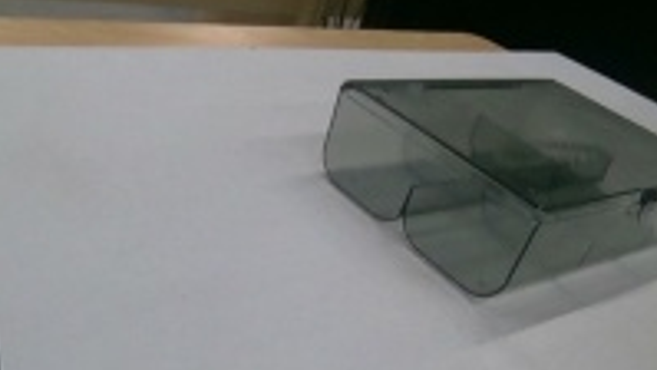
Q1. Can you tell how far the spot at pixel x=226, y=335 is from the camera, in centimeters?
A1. 24.1 centimeters

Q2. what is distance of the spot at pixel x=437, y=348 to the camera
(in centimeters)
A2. 27.1 centimeters

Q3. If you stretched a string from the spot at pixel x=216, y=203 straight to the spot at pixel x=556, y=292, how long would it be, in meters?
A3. 0.162 meters

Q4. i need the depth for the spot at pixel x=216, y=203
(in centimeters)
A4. 31.8 centimeters

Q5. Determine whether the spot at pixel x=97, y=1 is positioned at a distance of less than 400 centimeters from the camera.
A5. yes

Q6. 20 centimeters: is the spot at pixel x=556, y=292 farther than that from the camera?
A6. yes

